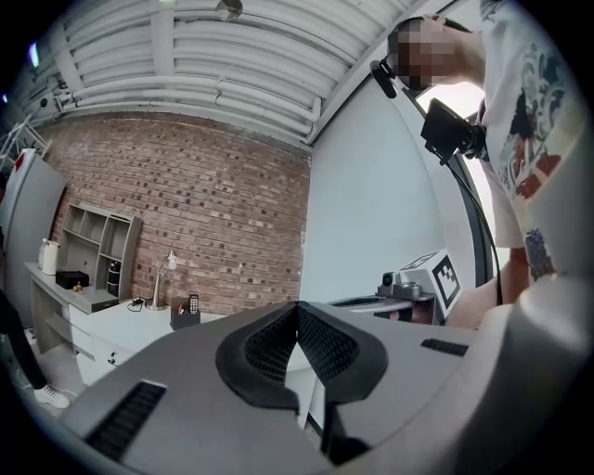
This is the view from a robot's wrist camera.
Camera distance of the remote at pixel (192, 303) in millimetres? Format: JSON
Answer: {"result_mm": 640}
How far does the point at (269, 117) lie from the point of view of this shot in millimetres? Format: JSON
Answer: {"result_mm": 1096}
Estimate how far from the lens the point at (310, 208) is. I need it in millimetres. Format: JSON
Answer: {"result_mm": 1358}
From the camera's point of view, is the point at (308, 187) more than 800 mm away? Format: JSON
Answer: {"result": true}
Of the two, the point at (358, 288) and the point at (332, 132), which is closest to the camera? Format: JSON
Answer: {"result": "point at (358, 288)"}
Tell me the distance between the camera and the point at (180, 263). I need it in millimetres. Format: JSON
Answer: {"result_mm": 843}
